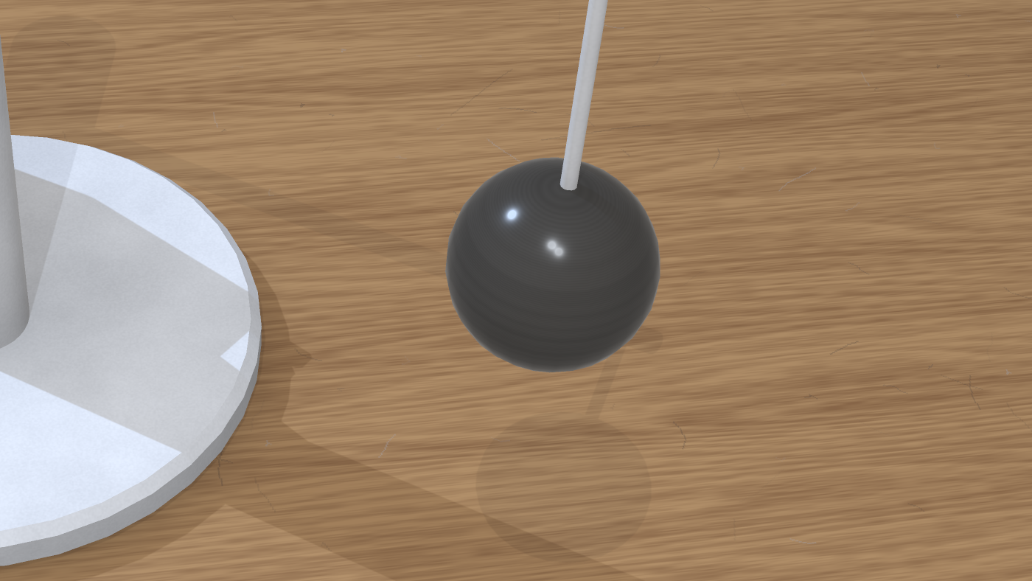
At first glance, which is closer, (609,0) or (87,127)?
(87,127)

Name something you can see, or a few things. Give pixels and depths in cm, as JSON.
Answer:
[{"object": "ball", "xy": [552, 266], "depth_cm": 38.7}]

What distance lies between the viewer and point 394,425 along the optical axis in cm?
57.8

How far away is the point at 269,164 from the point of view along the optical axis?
25.45 inches

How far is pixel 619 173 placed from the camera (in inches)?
25.97

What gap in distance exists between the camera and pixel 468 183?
649 mm

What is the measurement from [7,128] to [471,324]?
0.578ft

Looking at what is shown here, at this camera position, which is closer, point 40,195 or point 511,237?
point 511,237

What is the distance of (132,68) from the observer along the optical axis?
671mm

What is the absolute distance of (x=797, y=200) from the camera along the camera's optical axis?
659mm

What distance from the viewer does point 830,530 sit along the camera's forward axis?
0.568 metres

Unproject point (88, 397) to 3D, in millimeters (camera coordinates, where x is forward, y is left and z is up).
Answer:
(556, 116, -29)

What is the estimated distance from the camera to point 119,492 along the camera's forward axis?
1.755 feet

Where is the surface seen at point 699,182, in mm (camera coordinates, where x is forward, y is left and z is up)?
(661, -59, 35)

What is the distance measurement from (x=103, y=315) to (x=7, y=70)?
127 mm

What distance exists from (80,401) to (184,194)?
8.5cm

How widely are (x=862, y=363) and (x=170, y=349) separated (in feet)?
0.671

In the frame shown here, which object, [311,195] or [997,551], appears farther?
[311,195]
